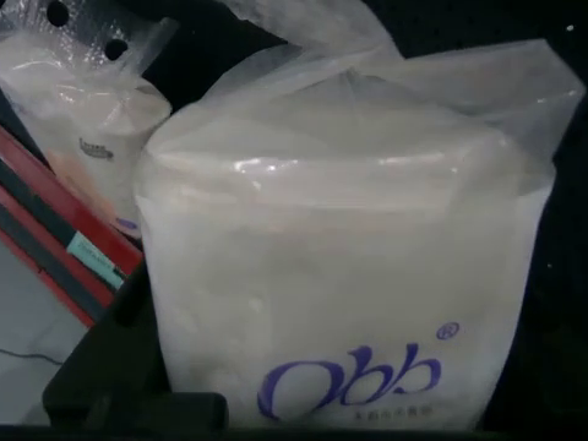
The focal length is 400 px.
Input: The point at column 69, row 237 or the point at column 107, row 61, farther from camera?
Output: point at column 69, row 237
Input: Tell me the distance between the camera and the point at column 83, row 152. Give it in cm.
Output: 32
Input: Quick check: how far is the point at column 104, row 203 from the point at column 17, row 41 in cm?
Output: 14
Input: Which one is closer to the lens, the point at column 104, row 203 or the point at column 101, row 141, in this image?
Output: point at column 101, row 141
